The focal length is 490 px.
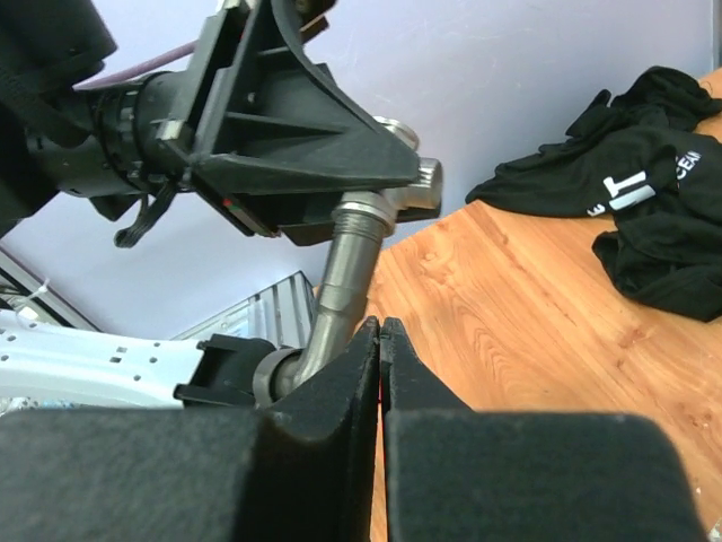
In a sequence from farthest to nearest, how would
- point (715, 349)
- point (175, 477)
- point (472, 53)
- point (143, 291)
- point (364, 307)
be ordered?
point (143, 291)
point (472, 53)
point (715, 349)
point (364, 307)
point (175, 477)

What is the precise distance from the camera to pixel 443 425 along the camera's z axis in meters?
0.034

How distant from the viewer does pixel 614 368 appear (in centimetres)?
40.3

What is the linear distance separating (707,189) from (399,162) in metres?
0.409

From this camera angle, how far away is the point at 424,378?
0.096m

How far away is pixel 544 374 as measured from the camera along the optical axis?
43.2cm

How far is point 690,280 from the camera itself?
1.283ft

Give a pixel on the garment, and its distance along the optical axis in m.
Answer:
(679, 216), 0.451 m

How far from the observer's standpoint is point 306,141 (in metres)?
0.194

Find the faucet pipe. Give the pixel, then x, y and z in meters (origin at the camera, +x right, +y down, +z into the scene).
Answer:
(351, 265), at (-0.003, -0.002, 0.180)

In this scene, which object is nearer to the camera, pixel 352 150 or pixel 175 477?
pixel 175 477

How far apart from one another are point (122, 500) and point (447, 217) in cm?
67.4

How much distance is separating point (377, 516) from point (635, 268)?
47.5 centimetres

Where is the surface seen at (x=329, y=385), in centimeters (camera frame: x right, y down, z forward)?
(-0.6, 2.2, 9.4)

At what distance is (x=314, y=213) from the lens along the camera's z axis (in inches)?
8.75

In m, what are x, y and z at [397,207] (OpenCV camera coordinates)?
(0.015, -0.025, 0.190)

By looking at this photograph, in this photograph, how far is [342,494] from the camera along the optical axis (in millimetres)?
63

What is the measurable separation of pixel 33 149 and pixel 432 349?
38.2 centimetres

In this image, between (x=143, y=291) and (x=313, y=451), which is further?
(x=143, y=291)
